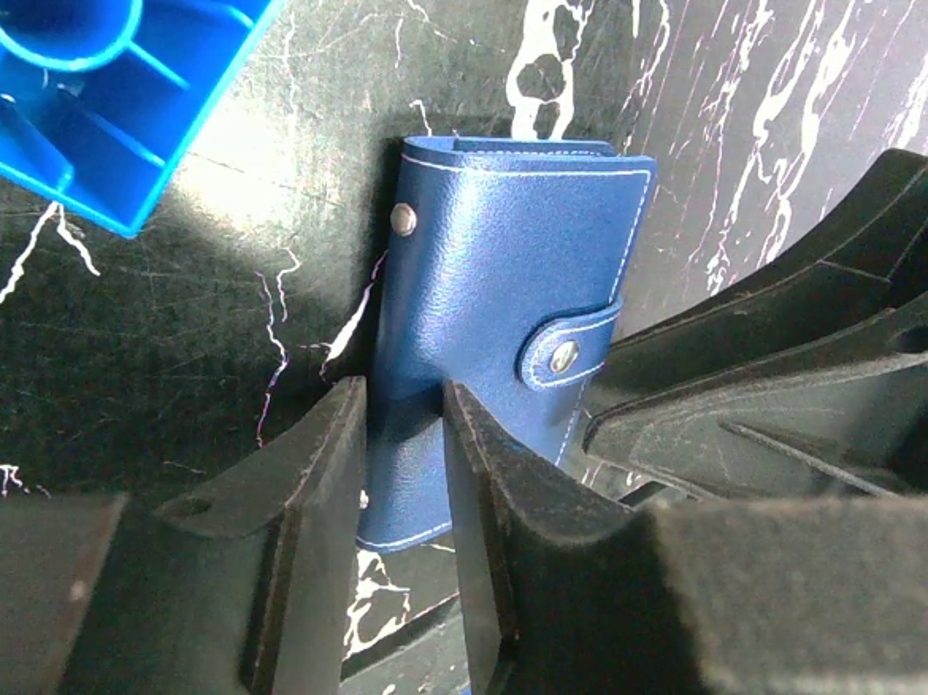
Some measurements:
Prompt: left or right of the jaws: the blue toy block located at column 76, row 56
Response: Left

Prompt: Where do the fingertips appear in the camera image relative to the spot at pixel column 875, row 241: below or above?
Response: Below

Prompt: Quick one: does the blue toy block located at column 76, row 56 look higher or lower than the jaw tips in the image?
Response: Higher

